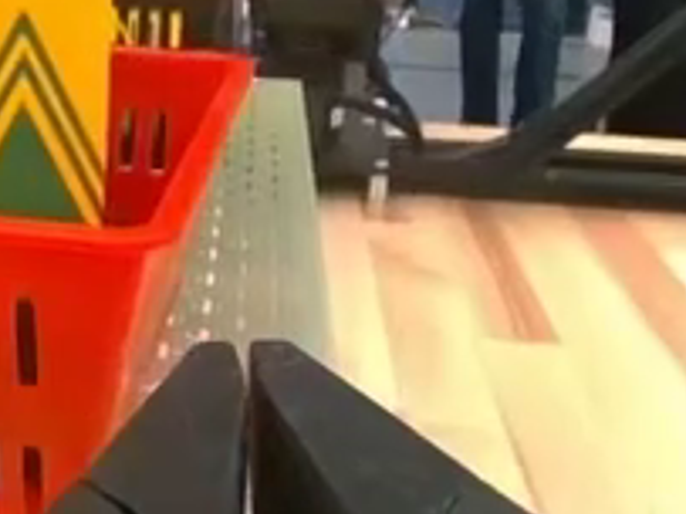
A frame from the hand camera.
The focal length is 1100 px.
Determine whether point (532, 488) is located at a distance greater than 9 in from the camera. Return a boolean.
True
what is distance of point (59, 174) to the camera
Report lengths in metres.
0.156
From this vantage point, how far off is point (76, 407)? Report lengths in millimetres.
157
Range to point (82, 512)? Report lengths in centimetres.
6.9
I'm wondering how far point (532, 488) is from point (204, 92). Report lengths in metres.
0.273
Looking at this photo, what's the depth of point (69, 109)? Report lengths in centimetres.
15.3
